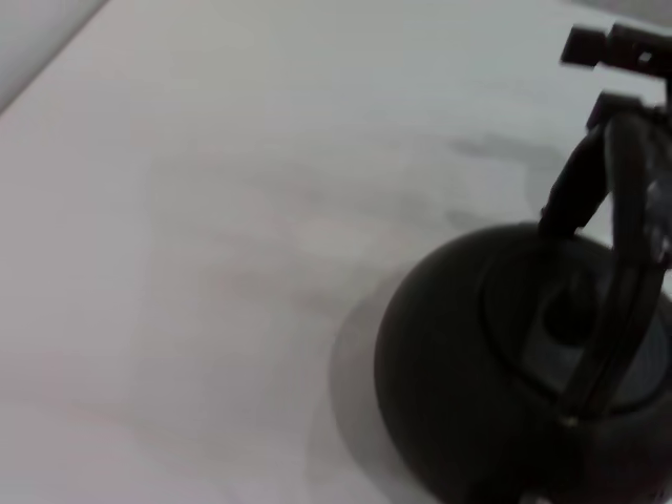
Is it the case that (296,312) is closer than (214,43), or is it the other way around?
(296,312)

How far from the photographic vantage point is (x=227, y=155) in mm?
400

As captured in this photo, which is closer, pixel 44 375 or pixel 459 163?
pixel 44 375

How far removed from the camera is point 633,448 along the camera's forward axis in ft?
0.70

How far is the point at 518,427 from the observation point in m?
0.22

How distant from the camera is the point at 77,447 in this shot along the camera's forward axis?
0.28 m

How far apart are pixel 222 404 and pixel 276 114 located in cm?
20.9

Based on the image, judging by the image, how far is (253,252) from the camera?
0.36 m

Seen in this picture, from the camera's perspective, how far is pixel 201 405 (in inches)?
11.79

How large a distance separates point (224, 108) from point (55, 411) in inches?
8.76

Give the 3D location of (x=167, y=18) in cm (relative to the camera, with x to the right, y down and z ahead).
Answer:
(-12.0, -17.6, 47.9)

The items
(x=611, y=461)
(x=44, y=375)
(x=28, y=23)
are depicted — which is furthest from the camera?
(x=28, y=23)

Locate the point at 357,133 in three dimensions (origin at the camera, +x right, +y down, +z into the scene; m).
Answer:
(0.019, -0.081, 0.428)

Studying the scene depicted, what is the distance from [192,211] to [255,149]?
6.5 centimetres

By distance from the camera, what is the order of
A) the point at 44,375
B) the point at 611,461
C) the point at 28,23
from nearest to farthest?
1. the point at 611,461
2. the point at 44,375
3. the point at 28,23

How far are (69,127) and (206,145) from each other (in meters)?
0.08

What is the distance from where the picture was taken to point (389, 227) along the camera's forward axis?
380 millimetres

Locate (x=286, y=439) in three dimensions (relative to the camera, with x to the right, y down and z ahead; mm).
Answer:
(-20, 85, 295)

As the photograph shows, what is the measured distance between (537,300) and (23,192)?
0.925ft

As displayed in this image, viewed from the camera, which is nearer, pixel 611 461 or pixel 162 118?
pixel 611 461

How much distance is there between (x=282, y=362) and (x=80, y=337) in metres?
0.10

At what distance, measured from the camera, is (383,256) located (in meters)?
0.37

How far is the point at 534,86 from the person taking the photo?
0.48 metres
